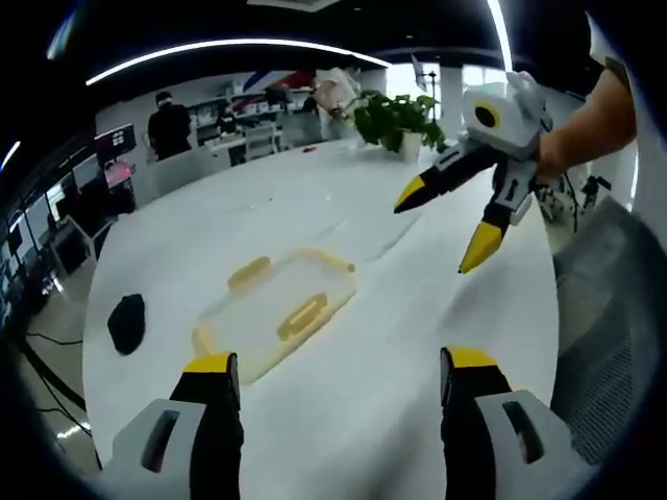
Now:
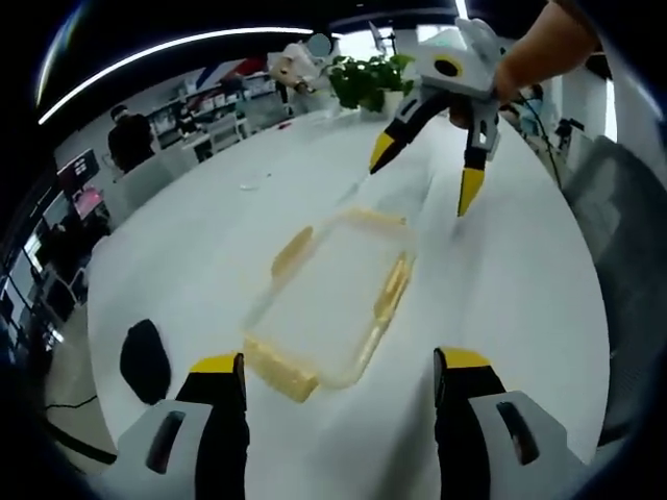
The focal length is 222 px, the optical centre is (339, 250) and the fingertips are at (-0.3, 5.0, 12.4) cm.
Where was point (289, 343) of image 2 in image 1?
[223, 341]
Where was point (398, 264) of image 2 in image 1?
[311, 304]
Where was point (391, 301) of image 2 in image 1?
[299, 331]
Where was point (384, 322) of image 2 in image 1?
[290, 345]
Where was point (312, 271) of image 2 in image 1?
[261, 292]
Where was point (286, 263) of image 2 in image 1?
[244, 279]
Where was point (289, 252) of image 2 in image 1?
[245, 273]
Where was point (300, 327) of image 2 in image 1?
[234, 331]
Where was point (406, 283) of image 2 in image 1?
[326, 322]
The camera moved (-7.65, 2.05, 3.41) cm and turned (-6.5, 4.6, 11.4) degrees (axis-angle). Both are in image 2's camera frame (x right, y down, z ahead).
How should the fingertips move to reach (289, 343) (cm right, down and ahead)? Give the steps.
Match in image 1: (223, 341)
Lens distortion: too large to triangulate
Depth by eye ≈ 16.0 cm
Right of the camera ≈ -3.9 cm
Down from the camera ≈ 7.3 cm
Offset = (right, down, depth) - fingertips = (-3.9, 7.3, 16.0) - (-0.3, 5.0, 12.4) = (-3.6, 2.3, 3.6) cm
Is that point where the fingertips would close? no
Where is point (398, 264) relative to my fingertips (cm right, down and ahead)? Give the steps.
Match in image 1: (311, 304)
Lens distortion: small
Corrected for the turn = (311, 304) rotated by (6.5, -4.6, -11.4) degrees = (302, 285)
Shift in x = 302 - 398 = -96 px
Pixels from centre = 302 - 339 = -37 px
Depth = (focal length · move right - pixels from centre · move ahead) / shift = (222 · (-7.65) - (-37) · 3.41) / (-96) = (-1698.3 - (-126.17)) / (-96) = -1572.13 / (-96) = 16.4 cm
Right of the camera = (x - centre x) · depth / focal length = (398 - 339) · 16.4 / 222 = 4.4 cm
Down from the camera = (y - centre y) · depth / focal length = (264 - 250) · 16.4 / 222 = 1.0 cm
Offset = (right, down, depth) - fingertips = (4.4, 1.0, 16.4) - (-0.3, 5.0, 12.4) = (4.7, -4.0, 4.0) cm
Is that point where the fingertips would close? no
